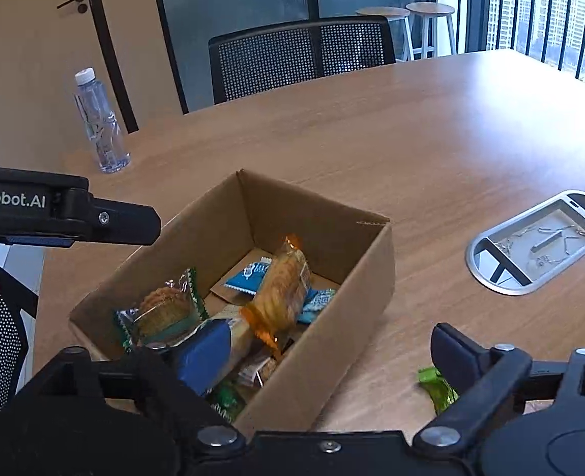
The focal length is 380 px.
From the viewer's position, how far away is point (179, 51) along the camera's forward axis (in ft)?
5.876

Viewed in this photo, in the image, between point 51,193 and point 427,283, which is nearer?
point 51,193

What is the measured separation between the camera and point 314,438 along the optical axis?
0.189 ft

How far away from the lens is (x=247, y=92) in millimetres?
894

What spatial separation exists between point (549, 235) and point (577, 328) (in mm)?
131

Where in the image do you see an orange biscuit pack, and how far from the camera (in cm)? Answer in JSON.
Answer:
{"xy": [281, 294], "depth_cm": 28.4}

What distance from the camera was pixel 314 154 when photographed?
54.9 cm

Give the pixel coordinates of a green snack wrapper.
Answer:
(439, 388)

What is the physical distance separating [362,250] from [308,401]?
0.131m

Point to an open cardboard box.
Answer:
(350, 266)

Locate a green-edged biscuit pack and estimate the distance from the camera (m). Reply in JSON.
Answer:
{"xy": [164, 307], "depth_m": 0.290}

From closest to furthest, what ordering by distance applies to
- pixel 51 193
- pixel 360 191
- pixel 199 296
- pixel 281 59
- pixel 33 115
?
pixel 51 193
pixel 199 296
pixel 360 191
pixel 281 59
pixel 33 115

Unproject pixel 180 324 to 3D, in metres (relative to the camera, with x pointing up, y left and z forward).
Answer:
(-0.072, 0.095, 0.305)

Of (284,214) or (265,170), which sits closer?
(284,214)

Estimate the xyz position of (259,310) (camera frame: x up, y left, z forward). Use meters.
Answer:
(-0.053, 0.024, 0.275)

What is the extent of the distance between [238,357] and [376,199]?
27.1 centimetres

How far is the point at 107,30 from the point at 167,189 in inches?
63.47

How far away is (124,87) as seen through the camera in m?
1.779

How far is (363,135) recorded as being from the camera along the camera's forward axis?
1.892ft

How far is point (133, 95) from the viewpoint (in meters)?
1.822

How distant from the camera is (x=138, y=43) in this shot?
1.659m

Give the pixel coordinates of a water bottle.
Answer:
(101, 123)

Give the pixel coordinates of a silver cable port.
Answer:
[543,241]
